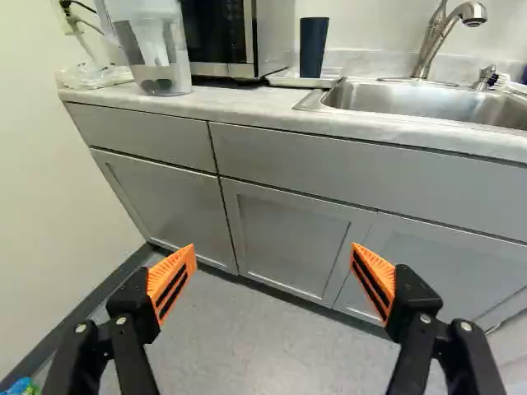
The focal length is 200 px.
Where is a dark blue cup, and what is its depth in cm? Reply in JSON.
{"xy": [313, 47], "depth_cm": 60.9}
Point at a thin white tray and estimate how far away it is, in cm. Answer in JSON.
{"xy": [298, 81], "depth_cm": 60.5}
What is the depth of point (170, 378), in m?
0.74
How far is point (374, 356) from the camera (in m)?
0.79
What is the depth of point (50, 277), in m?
0.76
